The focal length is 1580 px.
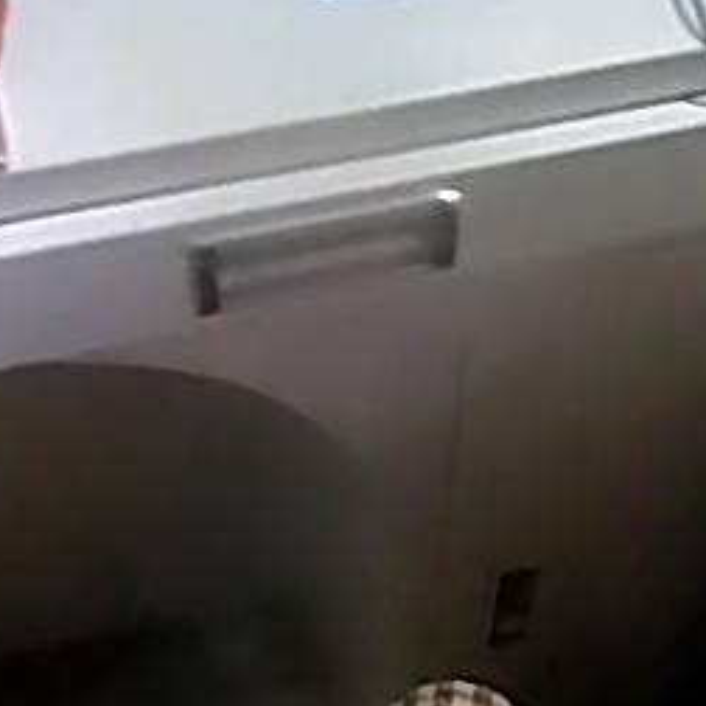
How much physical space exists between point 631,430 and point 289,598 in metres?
0.531

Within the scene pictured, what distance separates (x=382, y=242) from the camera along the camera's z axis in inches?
25.21

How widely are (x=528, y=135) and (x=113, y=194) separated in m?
0.164

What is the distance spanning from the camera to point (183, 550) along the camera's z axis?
1.149 metres

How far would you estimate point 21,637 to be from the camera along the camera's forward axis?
1.042m

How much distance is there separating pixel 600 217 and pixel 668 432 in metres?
0.181

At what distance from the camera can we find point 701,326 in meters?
0.749

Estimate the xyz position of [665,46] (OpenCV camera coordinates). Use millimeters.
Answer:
(121, -118, 628)

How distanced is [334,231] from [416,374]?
0.112 metres

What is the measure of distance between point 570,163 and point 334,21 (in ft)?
0.359

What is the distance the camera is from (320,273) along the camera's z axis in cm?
64.2

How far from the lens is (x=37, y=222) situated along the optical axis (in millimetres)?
596

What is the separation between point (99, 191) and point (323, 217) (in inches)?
3.45

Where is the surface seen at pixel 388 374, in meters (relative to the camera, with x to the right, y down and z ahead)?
(0.016, 0.010, 0.713)

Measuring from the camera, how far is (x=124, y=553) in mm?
1095

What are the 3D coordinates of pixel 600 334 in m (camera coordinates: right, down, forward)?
(0.114, -0.008, 0.730)

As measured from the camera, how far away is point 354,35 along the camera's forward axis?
2.088 ft

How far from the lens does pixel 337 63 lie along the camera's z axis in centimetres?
62.6
